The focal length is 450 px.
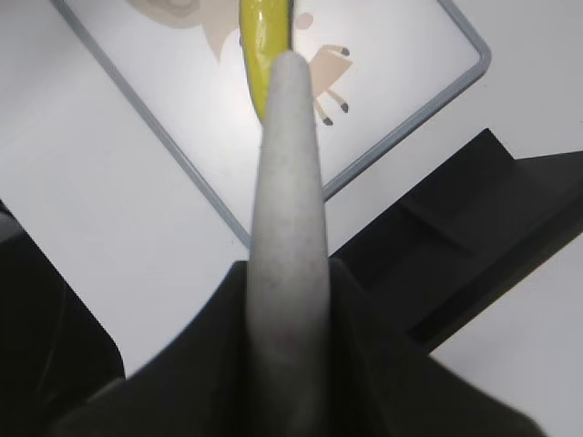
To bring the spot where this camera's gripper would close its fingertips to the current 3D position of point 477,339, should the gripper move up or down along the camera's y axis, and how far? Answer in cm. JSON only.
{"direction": "down", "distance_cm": 7.5}

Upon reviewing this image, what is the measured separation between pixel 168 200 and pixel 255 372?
274 millimetres

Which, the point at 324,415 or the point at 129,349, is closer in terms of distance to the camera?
the point at 324,415

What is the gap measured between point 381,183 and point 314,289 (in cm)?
24.9

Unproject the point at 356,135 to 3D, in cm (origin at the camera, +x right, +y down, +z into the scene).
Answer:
(4.6, -4.8, 32.3)

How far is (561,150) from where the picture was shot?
31.6 cm

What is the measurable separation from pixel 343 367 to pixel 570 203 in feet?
0.55

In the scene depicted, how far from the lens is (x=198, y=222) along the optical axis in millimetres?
342

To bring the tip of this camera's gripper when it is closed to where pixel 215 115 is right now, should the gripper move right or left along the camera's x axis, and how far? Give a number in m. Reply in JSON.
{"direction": "left", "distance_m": 0.056}

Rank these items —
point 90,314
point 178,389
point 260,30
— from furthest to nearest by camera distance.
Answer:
1. point 90,314
2. point 260,30
3. point 178,389

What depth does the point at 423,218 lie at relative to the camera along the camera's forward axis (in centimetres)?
31.4

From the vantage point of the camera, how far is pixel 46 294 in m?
0.35

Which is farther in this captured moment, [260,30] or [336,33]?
[336,33]

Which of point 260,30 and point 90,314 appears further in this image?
point 90,314

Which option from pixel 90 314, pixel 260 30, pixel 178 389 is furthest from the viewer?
pixel 90 314

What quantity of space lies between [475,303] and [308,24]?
0.22m

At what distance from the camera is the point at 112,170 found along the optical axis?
0.34 meters

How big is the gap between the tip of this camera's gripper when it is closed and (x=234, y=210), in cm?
21.8

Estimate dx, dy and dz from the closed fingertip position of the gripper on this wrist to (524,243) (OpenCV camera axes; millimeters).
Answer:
(105, -7, 81)

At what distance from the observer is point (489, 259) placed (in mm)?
205

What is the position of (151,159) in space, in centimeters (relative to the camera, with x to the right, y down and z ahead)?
(-10.8, -3.2, 34.1)

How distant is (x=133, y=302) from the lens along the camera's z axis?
0.35 m

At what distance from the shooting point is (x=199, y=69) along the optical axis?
12.99 inches

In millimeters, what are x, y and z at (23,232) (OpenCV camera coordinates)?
(-212, 24, 354)

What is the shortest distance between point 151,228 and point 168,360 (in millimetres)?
285

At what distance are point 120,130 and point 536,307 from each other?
334 millimetres

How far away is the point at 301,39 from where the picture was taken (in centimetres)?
32.2
